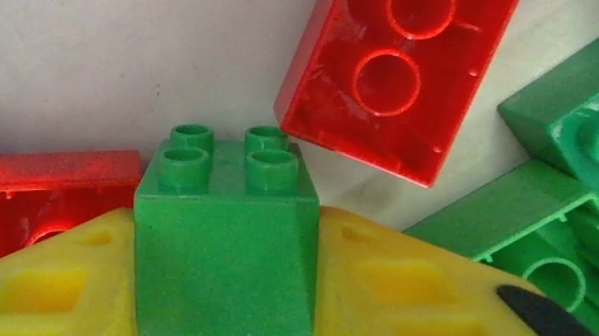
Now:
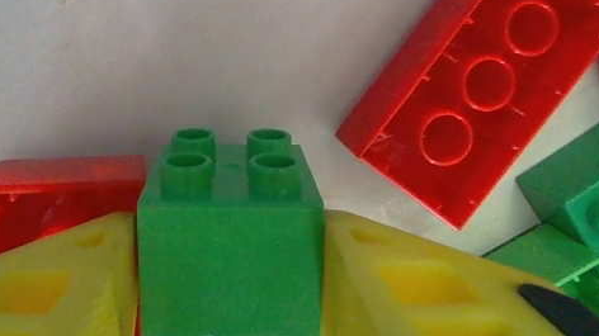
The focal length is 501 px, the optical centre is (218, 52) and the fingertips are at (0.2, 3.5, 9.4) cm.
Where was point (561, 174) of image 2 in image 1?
[550, 96]
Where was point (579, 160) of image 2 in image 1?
[573, 77]
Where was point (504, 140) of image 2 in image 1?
[463, 66]
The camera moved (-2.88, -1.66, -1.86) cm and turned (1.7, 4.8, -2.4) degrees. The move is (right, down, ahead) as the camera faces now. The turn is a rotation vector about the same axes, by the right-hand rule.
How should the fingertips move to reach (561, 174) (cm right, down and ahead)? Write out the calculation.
Same point in image 1: (550, 96)
Lens distortion: small
Without the rotation = (550, 96) rotated by (-1.7, -4.8, 2.4) degrees = (491, 121)
Disparity in x = 491 - 561 = -70 px
Pixels from centre = 491 - 218 = 273 px
Depth = (focal length * move right - pixels from centre * move ahead) / disparity = (501 * (-2.88) - 273 * (-1.86)) / (-70) = (-1442.88 - (-507.78)) / (-70) = -935.1 / (-70) = 13.4 cm
Right of the camera = (x - centre x) * depth / focal length = (561 - 218) * 13.4 / 501 = 9.2 cm
Down from the camera = (y - centre y) * depth / focal length = (174 - 52) * 13.4 / 501 = 3.3 cm
From the fingertips = (right, down, depth) - fingertips = (9.2, 3.3, 13.4) - (0.2, 3.5, 9.4) = (9.0, -0.2, 4.0) cm
Between the fingers? no
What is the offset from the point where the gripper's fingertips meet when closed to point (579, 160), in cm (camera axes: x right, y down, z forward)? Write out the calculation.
Same point in image 1: (573, 77)
Lens distortion: small
Without the rotation = (573, 77) rotated by (-1.7, -4.8, 2.4) degrees = (513, 103)
Disparity in x = 513 - 579 = -66 px
Pixels from centre = 513 - 218 = 295 px
Depth = (focal length * move right - pixels from centre * move ahead) / disparity = (501 * (-2.88) - 295 * (-1.86)) / (-66) = (-1442.88 - (-548.7)) / (-66) = -894.18 / (-66) = 13.5 cm
Right of the camera: about 9.9 cm
Down from the camera: about 3.0 cm
From the fingertips = (right, down, depth) - fingertips = (9.9, 3.0, 13.5) - (0.2, 3.5, 9.4) = (9.7, -0.5, 4.1) cm
Between the fingers? no
